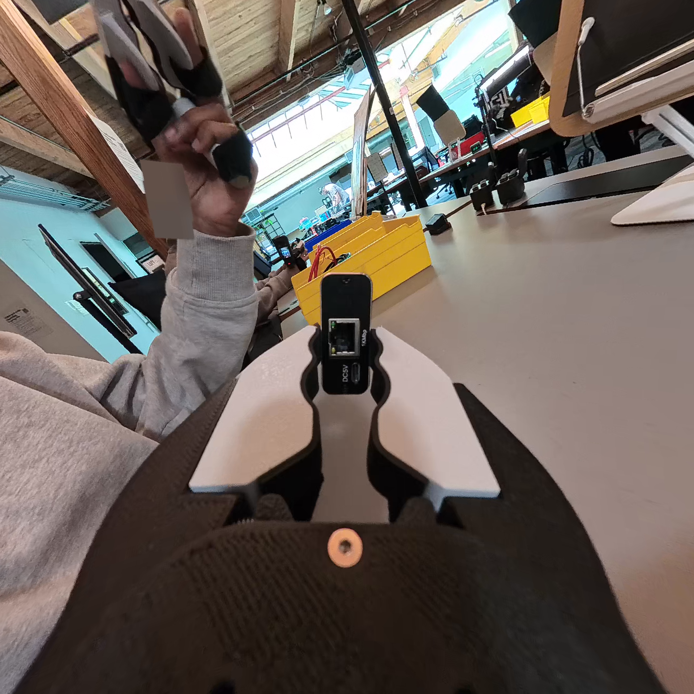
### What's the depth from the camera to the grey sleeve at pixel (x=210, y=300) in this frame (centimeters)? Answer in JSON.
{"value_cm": 32.9}

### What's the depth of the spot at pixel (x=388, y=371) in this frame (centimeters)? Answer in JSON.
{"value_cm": 10.1}

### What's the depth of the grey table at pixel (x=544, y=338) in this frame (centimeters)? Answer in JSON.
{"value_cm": 27.5}

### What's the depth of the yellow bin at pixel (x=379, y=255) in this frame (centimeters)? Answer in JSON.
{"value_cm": 56.4}

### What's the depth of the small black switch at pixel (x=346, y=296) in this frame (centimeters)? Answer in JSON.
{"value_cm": 12.5}

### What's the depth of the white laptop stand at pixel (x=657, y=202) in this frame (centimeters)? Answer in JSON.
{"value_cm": 36.2}

